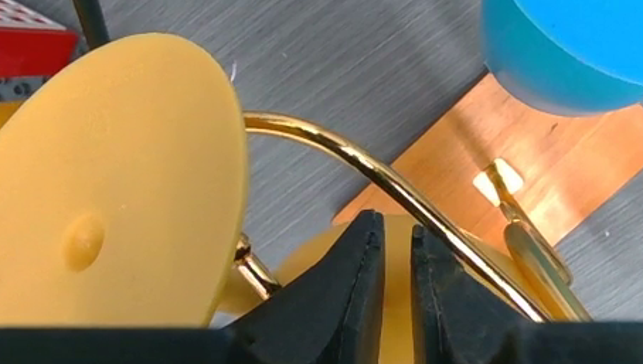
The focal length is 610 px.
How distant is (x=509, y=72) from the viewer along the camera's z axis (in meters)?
0.22

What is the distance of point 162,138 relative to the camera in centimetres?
12.1

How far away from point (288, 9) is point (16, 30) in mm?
169

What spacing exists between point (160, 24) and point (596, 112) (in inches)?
13.10

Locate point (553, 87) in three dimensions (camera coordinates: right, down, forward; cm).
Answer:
(7.9, -3.2, 20.0)

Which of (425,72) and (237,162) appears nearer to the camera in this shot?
(237,162)

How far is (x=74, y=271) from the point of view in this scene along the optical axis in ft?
0.39

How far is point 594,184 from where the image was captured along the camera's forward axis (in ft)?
1.32

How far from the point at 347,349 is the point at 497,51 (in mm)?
159

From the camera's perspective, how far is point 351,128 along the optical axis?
44.3cm

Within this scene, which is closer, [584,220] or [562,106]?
[562,106]

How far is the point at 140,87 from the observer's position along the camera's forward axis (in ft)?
0.43

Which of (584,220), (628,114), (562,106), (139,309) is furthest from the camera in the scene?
(584,220)

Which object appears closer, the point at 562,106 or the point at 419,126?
the point at 562,106

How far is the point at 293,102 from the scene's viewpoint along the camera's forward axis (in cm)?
44.7

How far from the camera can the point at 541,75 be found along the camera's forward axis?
0.643 ft

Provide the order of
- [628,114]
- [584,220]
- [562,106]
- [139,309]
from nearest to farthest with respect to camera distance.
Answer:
1. [139,309]
2. [562,106]
3. [628,114]
4. [584,220]

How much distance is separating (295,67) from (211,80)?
32.7 centimetres

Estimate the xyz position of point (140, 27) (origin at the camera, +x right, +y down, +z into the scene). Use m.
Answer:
(-0.128, -0.112, 0.455)

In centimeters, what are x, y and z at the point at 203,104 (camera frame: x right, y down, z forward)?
(-2.2, -1.5, 11.9)

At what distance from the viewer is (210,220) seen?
10.7 cm

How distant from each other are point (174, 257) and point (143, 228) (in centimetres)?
1.1

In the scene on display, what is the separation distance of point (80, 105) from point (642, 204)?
0.40 meters
